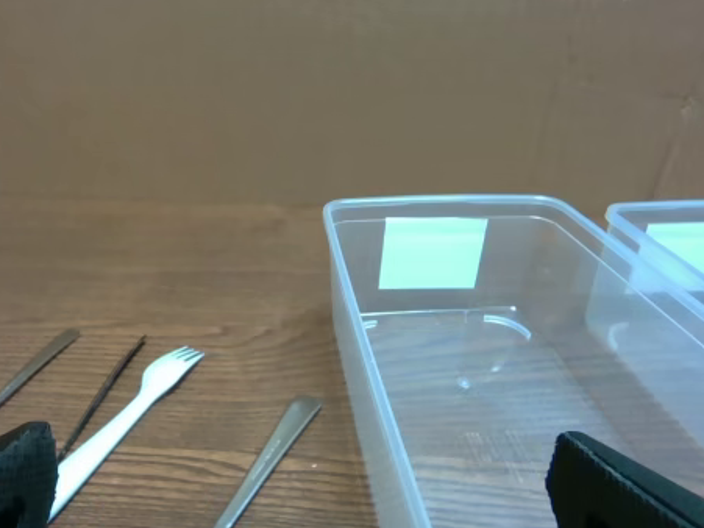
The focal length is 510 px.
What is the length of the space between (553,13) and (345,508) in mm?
505

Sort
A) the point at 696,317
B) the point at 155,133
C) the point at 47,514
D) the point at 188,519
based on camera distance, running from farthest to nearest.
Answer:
1. the point at 155,133
2. the point at 696,317
3. the point at 188,519
4. the point at 47,514

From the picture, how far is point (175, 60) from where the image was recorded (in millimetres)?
535

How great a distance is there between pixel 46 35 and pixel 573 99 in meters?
0.575

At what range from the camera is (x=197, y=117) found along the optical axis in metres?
0.566

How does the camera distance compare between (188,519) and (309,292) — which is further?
(309,292)

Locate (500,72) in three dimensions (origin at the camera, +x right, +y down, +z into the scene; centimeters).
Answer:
(15.6, -20.3, 55.5)

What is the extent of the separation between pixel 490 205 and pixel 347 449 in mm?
212

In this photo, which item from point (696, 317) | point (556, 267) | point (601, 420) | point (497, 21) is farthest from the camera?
point (497, 21)

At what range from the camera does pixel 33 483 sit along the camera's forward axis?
8.2 centimetres

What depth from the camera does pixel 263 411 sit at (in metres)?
0.322

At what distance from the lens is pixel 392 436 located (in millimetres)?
187

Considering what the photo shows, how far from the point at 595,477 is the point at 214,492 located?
0.769ft

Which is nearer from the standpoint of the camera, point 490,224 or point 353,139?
point 490,224

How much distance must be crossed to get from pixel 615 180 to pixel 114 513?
61.1cm

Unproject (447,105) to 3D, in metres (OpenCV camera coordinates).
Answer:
(0.103, -0.174, 0.569)

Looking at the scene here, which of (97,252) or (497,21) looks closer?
(97,252)

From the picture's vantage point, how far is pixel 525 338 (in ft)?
1.352

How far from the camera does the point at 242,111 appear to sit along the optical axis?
0.565 metres

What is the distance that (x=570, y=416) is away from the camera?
0.340m

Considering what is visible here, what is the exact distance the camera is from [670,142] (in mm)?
599

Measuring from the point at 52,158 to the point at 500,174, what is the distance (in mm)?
537

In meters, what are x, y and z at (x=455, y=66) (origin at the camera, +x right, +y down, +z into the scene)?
(0.108, -0.209, 0.549)
